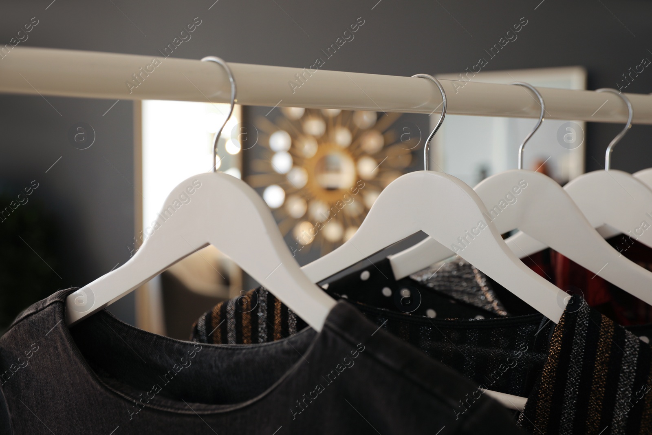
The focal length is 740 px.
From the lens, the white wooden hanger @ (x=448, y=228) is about 810 mm away.
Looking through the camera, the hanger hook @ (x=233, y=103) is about 743 mm away.
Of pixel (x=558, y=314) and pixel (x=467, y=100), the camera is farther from pixel (x=467, y=100).
